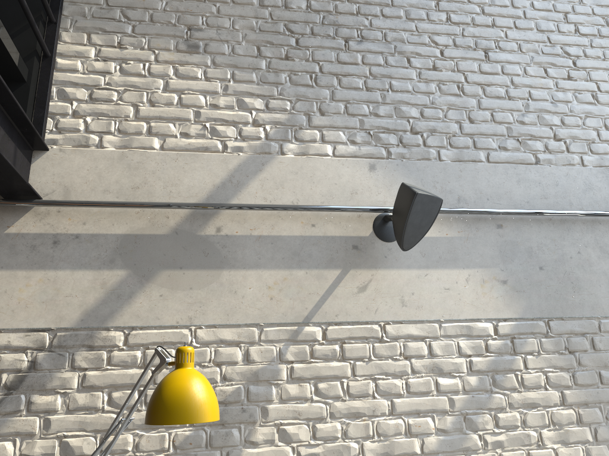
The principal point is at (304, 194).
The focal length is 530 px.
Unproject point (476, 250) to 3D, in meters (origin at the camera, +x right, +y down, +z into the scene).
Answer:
(0.83, 0.27, 2.52)

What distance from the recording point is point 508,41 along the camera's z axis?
300 cm

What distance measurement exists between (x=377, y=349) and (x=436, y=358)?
27 centimetres

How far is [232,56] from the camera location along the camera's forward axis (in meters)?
2.64

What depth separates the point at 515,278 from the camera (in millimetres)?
2510

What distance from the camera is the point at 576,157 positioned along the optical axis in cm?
281

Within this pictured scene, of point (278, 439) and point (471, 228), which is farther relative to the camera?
point (471, 228)

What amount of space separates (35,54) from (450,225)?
206 cm

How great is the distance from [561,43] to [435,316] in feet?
6.00

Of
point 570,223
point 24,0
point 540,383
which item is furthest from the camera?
point 570,223

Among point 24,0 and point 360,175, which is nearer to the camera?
point 24,0

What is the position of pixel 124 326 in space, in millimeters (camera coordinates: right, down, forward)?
(-727, 539, 2128)

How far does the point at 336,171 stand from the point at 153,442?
1384 millimetres

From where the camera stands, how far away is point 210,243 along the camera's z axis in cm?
230

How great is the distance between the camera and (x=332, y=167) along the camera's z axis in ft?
8.30

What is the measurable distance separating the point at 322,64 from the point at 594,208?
5.23 ft

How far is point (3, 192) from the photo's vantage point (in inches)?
83.5

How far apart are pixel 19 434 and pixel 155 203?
99 centimetres

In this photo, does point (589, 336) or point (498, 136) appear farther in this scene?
point (498, 136)

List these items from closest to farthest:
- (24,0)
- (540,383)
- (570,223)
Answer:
(24,0) < (540,383) < (570,223)

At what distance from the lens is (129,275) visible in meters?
2.20

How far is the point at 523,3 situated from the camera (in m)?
3.11

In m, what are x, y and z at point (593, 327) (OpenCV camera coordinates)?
(1.37, 0.64, 2.50)
